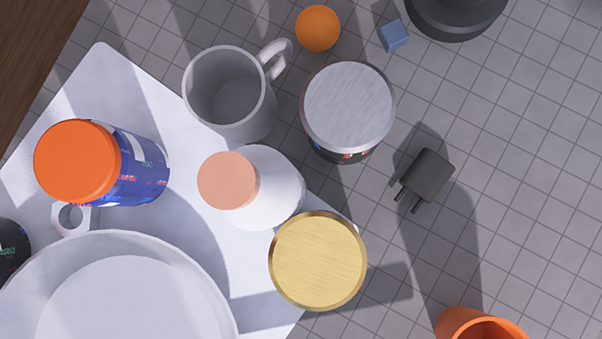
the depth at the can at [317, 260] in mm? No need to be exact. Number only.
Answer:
362
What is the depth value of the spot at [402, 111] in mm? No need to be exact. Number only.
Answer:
478
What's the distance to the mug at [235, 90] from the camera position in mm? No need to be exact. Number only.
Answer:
484
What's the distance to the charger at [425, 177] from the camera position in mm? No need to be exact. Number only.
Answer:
447
